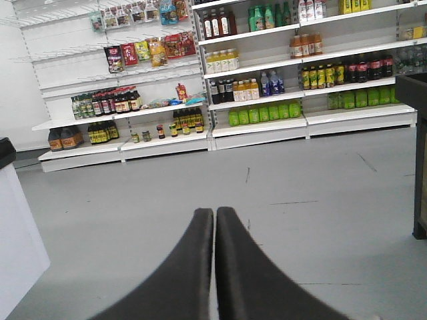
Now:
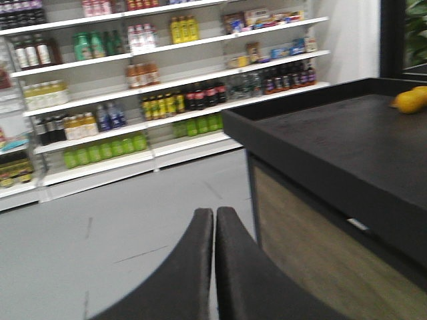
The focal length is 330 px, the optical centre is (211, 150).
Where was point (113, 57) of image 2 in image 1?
[282, 27]
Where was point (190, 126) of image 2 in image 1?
[347, 98]
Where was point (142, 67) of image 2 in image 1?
[307, 38]
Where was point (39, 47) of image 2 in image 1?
[221, 19]
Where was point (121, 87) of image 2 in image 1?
[284, 57]
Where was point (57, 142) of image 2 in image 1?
[225, 102]
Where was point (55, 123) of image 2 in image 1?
[225, 86]
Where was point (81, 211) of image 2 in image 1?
[240, 162]
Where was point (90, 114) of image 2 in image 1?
[254, 80]
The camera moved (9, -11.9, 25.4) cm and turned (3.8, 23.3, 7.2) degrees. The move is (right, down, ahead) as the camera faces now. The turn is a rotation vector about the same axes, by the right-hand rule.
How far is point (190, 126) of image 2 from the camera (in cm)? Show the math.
Match in image 1: (347, 98)
Lens distortion: small
Corrected for the turn = (347, 98) rotated by (-3.8, -23.3, -7.2) degrees = (200, 116)
Disparity in x = 200 - 190 = 10 px
Pixels from centre = 200 - 211 = -11 px
Depth = (focal length * move right - pixels from centre * move ahead) / disparity = (330 * 9 - (-11) * 25.4) / 10 = (2970 - (-279.4)) / 10 = 3249.4 / 10 = 324.9 cm
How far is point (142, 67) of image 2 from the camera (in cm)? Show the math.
Match in image 1: (307, 38)
Lens distortion: small
Corrected for the turn = (307, 38) rotated by (-3.8, -23.3, -7.2) degrees = (157, 62)
Disparity in x = 157 - 142 = 15 px
Pixels from centre = 157 - 211 = -54 px
Depth = (focal length * move right - pixels from centre * move ahead) / disparity = (330 * 9 - (-54) * 25.4) / 15 = (2970 - (-1371.6)) / 15 = 4341.6 / 15 = 289.4 cm
